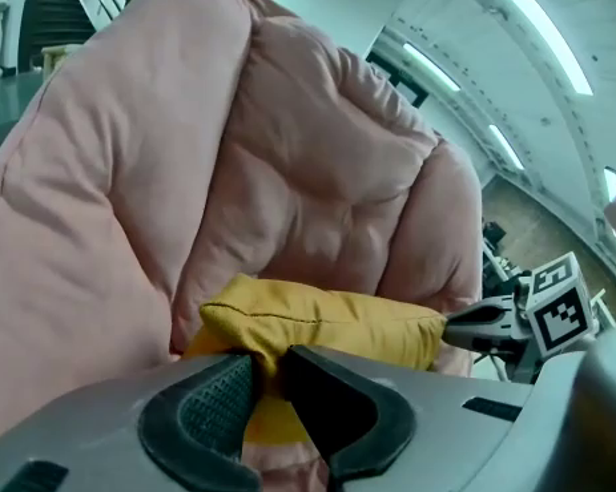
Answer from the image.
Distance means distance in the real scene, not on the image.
The segment joining the spot at pixel (246, 160) and the spot at pixel (212, 178) has a length of 4.8 cm.
In this photo, of the spot at pixel (246, 160) and the spot at pixel (379, 255), the one closer to the camera is the spot at pixel (246, 160).
From the lens, the spot at pixel (184, 318) is about 22.1 cm away.
The range from the camera to the spot at pixel (311, 152) is 25.0 cm.
The spot at pixel (437, 254) and the spot at pixel (225, 107) differ in depth, and the closer of them is the spot at pixel (225, 107).
The spot at pixel (212, 178) sits 21.3 cm from the camera.
